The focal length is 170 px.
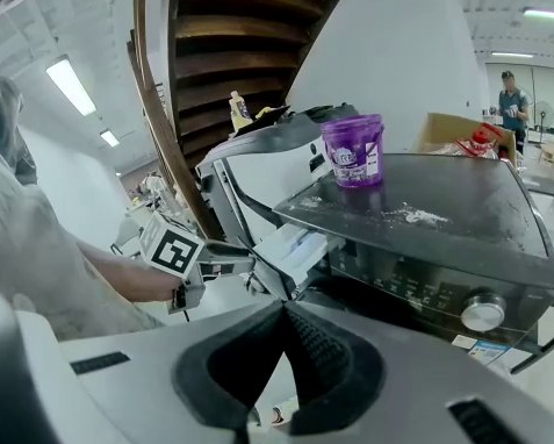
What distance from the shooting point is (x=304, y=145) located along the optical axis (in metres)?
0.75

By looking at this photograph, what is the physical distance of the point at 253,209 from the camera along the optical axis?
0.85 meters

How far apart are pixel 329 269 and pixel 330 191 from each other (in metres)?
0.23

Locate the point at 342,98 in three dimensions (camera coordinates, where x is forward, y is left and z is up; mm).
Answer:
(1416, -629, 1205)

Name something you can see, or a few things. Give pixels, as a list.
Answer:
- hall (513, 102)

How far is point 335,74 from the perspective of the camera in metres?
1.32

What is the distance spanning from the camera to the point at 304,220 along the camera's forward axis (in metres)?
0.41

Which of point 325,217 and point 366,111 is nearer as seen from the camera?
point 325,217

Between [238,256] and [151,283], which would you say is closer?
[151,283]

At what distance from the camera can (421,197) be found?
330 mm

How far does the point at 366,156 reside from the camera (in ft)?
1.31

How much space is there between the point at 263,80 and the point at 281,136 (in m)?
1.52

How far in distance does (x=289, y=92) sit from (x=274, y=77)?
0.827 feet

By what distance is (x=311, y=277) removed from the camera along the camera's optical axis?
490mm

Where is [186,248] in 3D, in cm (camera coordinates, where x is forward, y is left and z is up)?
(23.8, 13.1, -3.8)

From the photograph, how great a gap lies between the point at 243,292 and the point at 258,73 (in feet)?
7.05

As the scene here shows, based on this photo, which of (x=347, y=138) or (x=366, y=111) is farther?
(x=366, y=111)

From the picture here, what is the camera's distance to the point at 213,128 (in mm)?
1676
